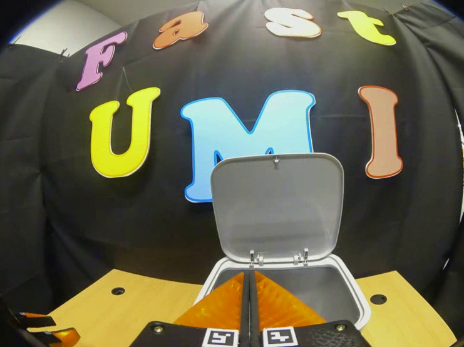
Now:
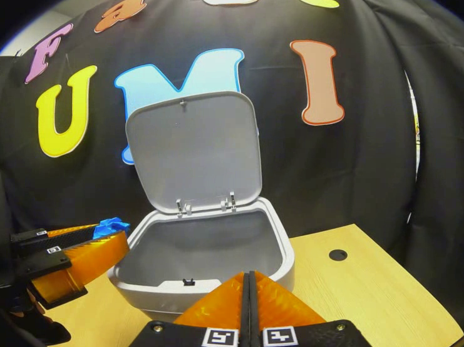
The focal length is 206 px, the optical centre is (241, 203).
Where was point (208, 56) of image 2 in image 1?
[279, 98]
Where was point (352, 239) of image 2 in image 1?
[393, 285]
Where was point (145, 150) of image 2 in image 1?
[229, 199]
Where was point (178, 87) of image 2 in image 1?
[249, 128]
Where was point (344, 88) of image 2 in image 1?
[403, 138]
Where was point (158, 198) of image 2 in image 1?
[231, 247]
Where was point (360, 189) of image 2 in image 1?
[408, 238]
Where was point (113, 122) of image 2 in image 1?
[177, 154]
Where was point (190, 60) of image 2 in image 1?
[260, 100]
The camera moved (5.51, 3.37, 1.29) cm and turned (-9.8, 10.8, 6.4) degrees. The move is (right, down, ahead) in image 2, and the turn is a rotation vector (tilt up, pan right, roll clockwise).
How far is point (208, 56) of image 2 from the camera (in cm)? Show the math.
Match in image 1: (279, 98)
Lens distortion: too large to triangulate
Estimated depth ~ 34.5 cm
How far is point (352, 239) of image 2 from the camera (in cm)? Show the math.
Match in image 1: (393, 285)
Lens distortion: too large to triangulate
Estimated depth ~ 59.2 cm
